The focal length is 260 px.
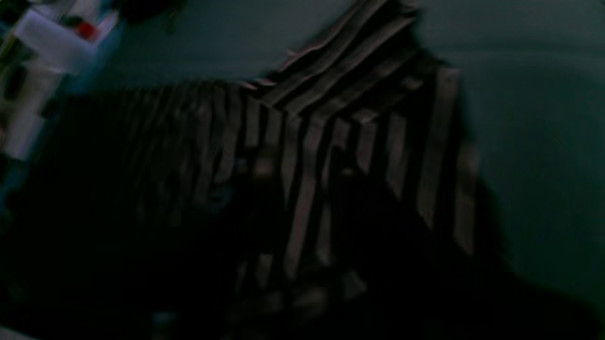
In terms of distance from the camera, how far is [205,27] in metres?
0.371

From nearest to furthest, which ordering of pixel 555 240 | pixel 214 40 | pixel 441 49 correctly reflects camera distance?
1. pixel 555 240
2. pixel 441 49
3. pixel 214 40

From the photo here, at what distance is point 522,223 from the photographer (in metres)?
0.185

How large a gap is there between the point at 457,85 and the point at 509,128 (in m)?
0.055

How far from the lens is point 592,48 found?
0.203 meters

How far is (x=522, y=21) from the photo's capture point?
227 mm

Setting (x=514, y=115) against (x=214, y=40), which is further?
(x=214, y=40)

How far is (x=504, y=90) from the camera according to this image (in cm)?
21.5

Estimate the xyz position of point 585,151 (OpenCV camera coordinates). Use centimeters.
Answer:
(20.6, -1.4, 18.5)

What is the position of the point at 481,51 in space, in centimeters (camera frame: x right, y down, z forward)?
(16.0, -10.7, 23.1)

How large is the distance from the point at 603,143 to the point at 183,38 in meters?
0.475

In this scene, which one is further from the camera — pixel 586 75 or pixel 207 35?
pixel 207 35

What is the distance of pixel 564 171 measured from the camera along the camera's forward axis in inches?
7.32

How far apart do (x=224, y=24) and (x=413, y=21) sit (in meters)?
0.248

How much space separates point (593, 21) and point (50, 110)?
758 millimetres

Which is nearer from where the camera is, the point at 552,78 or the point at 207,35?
the point at 552,78

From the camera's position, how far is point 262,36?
32.6 cm

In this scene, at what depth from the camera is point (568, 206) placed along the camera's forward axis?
7.07 inches

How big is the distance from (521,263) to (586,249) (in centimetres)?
4.1

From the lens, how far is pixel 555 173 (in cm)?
18.7

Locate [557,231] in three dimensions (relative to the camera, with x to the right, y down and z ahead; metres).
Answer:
(0.177, 0.042, 0.177)

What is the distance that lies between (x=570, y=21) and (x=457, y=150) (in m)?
0.154

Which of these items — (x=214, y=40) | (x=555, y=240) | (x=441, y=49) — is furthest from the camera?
(x=214, y=40)
